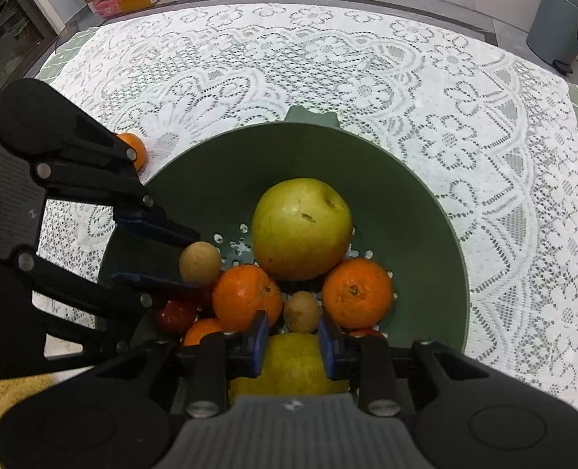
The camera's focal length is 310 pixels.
Between the surface at (519, 171) and the surface at (249, 453), the one that lies farther from the camera is the surface at (519, 171).
Given the surface at (541, 356) and the surface at (246, 84), the farther one from the lens is the surface at (246, 84).
The real-world distance between the surface at (483, 315) and the surface at (519, 171) is approximately 14.6cm.
Of the two, the surface at (225, 21) and the surface at (81, 118), the farther is the surface at (225, 21).
Taking depth into account, the surface at (249, 453) and the surface at (81, 118) are 15.4cm apart.
The surface at (483, 315) sits 19.0cm from the camera.
Measured in 3D, the distance from the surface at (246, 84) to the surface at (225, 21) is 18.5cm.
